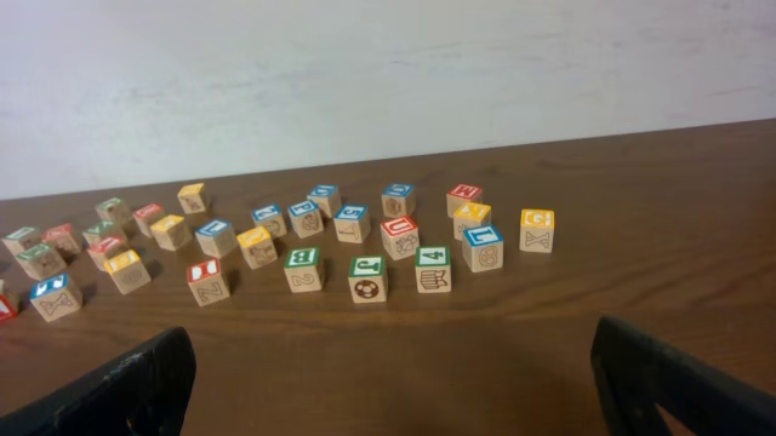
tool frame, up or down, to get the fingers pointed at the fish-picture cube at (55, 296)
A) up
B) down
B
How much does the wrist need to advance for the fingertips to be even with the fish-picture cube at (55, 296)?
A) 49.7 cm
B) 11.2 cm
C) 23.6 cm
C
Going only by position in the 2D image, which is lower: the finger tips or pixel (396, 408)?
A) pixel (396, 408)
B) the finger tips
A
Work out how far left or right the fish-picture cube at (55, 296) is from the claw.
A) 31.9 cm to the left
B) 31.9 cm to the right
A
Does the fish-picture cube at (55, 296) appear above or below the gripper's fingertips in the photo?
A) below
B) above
B
